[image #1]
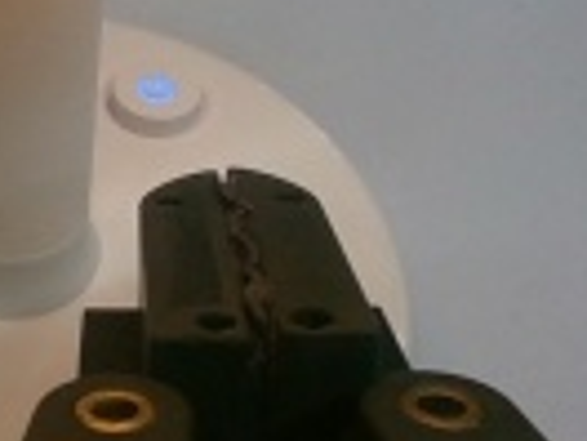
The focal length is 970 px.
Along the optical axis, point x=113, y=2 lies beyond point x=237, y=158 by 6.6cm.
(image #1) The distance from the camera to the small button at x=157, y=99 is 15.6cm.
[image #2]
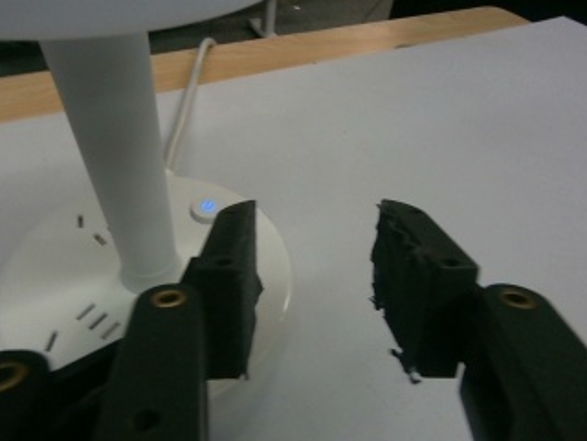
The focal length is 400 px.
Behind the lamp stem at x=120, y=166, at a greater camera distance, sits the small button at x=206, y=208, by 7.4cm.
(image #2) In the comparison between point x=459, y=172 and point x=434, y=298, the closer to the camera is point x=434, y=298.
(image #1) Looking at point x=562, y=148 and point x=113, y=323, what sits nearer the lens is point x=113, y=323.
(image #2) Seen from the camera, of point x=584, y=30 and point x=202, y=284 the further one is point x=584, y=30.
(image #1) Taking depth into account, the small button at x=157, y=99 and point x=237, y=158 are 1.6cm apart.
